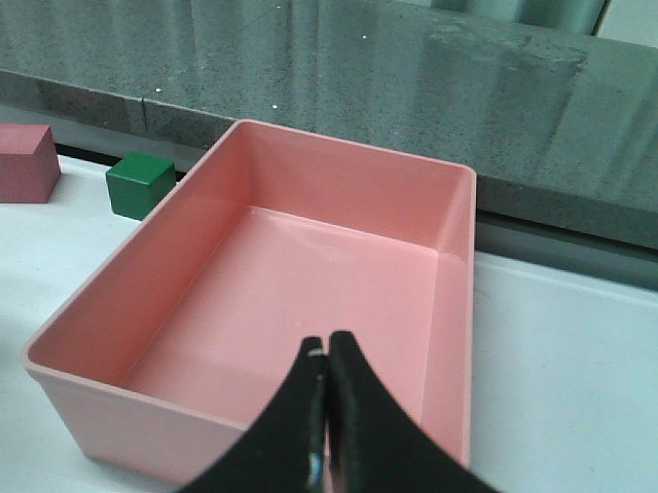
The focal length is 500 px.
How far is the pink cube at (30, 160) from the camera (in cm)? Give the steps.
True size ≈ 7.8 cm
Opposite edges: (30, 124), (30, 201)
Size in pixels = 201 − 124 = 77 px
Distance from the camera = focal length × true size / size in pixels = 500 × 7.8 / 77 = 50.6 cm
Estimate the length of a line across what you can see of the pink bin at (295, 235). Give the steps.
True size ≈ 25.5 cm
Opposite edges: (70, 297), (471, 307)
Size in pixels = √((471 − 70)² + (307 − 297)²) = 401 px
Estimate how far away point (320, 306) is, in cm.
45.6
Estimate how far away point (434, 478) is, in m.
0.063
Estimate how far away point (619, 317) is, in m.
0.498
